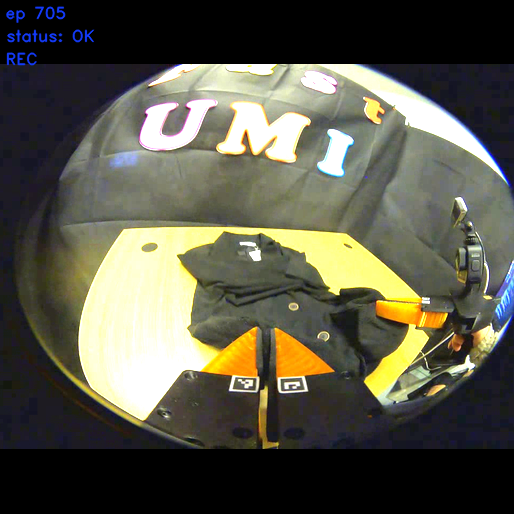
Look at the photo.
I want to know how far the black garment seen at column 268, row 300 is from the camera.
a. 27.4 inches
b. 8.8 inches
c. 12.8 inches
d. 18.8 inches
c. 12.8 inches
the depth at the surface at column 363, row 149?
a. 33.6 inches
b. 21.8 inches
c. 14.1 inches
b. 21.8 inches
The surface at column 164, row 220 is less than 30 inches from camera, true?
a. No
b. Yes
b. Yes
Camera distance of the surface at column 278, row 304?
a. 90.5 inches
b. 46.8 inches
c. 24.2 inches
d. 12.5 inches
d. 12.5 inches
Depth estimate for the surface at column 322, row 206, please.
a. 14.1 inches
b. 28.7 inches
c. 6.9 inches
b. 28.7 inches
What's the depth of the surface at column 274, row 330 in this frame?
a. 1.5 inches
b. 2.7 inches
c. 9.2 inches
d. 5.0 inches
d. 5.0 inches
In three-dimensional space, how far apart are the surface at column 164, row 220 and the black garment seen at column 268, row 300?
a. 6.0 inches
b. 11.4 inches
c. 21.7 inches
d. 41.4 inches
c. 21.7 inches
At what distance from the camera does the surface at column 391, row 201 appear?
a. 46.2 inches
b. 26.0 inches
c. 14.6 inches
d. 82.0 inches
b. 26.0 inches
